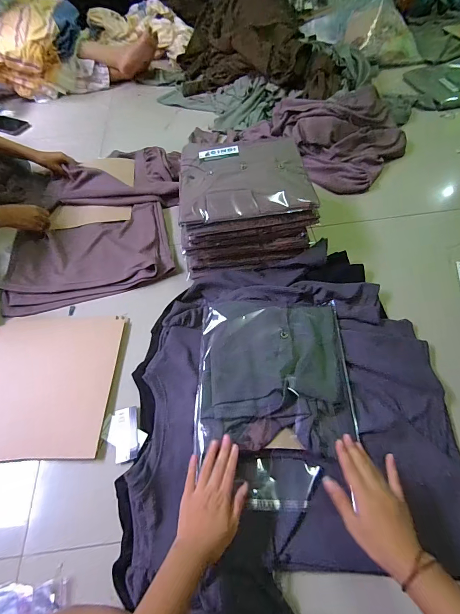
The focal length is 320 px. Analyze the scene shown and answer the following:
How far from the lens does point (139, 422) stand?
582 millimetres

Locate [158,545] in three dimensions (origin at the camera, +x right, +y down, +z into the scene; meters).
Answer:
(-0.102, 0.337, 0.470)

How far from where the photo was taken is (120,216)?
0.855 meters

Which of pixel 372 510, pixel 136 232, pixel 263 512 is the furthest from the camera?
pixel 136 232

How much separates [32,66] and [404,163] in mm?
1358

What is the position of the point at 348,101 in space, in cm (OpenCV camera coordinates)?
(38.0, -66.1, 99.3)

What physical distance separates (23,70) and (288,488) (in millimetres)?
1601

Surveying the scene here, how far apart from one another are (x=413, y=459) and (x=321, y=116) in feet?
3.022

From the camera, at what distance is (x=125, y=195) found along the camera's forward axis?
88.9 cm

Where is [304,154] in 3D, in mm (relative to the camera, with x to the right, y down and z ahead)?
(224, -457, 932)

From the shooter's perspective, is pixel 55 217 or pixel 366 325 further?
pixel 55 217

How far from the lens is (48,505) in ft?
1.718

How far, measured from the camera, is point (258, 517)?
493 millimetres

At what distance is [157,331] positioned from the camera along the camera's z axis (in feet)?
2.135

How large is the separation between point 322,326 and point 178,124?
923 mm

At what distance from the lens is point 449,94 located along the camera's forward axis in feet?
3.725

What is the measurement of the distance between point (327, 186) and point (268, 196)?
1.133 feet

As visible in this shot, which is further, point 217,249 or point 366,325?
point 217,249

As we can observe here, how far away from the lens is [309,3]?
1641 mm

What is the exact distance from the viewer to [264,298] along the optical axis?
26.48 inches

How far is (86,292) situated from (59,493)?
0.392 metres

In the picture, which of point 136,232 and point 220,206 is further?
point 136,232

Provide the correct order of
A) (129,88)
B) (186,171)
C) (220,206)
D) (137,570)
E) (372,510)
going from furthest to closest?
(129,88)
(186,171)
(220,206)
(137,570)
(372,510)
